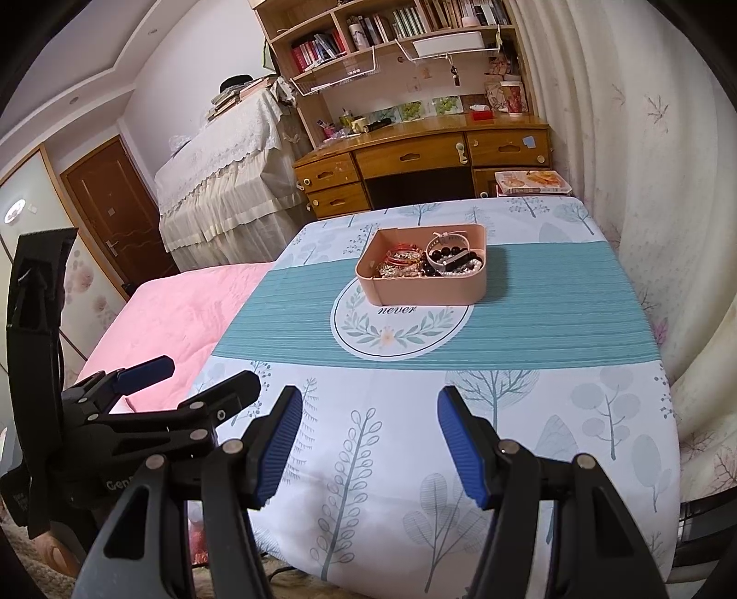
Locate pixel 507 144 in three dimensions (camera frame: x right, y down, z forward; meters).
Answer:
(0.533, -0.669, 0.846)

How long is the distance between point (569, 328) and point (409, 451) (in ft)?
0.734

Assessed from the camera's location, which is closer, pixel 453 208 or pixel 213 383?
pixel 213 383

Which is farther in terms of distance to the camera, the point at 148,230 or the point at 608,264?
the point at 148,230

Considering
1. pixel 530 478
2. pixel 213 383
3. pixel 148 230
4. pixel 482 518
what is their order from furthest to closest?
pixel 148 230 > pixel 213 383 > pixel 482 518 > pixel 530 478

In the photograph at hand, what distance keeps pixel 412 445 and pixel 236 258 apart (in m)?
1.788

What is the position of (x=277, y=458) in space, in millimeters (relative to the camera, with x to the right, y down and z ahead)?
(-31, 48, 83)

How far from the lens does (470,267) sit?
36.5cm

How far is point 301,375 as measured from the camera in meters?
0.350

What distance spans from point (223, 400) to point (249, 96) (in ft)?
5.649

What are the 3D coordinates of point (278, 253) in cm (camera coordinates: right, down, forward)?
(-55.0, -38.3, 160.8)

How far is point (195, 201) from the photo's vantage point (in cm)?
154.8

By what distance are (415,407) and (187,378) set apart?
2.168ft

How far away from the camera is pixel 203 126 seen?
1.424 metres

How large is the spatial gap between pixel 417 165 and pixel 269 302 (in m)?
0.918

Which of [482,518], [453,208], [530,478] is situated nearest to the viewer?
[530,478]

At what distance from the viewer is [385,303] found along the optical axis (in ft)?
1.273

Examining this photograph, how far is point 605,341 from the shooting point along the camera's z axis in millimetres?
233

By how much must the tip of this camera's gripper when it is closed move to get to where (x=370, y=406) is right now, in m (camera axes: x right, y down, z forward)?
(-0.001, 0.058, 0.159)

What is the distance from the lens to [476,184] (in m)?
1.031

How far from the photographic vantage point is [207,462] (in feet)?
0.215

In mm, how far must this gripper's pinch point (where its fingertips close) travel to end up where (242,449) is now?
69

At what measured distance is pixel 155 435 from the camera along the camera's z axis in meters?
0.077

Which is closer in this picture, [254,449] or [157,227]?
[254,449]

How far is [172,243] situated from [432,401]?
249.4 centimetres

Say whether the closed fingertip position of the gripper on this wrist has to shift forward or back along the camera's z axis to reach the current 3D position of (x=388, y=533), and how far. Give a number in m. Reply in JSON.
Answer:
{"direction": "forward", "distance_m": 0.060}

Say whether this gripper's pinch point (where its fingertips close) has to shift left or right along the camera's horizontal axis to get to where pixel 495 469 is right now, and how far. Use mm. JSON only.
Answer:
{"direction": "right", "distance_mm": 36}
